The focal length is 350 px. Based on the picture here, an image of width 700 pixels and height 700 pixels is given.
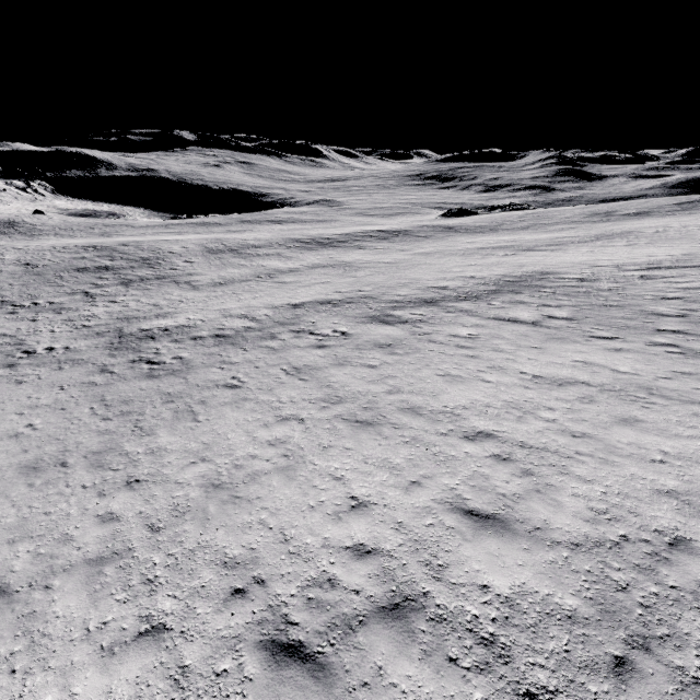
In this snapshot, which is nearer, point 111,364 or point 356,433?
point 356,433

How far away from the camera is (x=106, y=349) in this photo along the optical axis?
60.4 feet

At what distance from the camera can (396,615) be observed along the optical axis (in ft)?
18.2

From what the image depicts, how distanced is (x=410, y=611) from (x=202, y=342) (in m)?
15.6

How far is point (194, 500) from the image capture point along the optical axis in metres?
8.16

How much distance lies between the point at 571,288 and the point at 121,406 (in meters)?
23.9

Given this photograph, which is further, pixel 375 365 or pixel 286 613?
pixel 375 365

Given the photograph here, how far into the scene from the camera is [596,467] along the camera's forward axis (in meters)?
8.09

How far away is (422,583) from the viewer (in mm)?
5969

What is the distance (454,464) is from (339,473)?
2811 millimetres

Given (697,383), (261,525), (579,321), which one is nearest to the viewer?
(261,525)

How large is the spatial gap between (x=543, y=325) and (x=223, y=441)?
1450cm

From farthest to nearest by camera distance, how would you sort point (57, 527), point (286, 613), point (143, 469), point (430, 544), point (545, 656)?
point (143, 469) > point (57, 527) > point (430, 544) > point (286, 613) > point (545, 656)

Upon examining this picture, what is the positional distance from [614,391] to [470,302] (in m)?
10.0

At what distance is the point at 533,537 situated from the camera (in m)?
6.61

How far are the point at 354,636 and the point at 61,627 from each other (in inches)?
193

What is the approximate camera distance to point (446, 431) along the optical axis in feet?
31.8

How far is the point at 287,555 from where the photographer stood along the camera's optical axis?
6.67 m

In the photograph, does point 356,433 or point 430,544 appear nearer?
point 430,544

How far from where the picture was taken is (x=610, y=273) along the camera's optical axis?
23094 millimetres

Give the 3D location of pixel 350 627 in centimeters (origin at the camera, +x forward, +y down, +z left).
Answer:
(545, 432, -1)

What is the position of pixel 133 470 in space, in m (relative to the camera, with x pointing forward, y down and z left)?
(9.33, 3.22, 5.76)

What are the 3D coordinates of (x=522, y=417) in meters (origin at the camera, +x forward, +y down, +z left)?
(10.03, 1.93, -4.94)
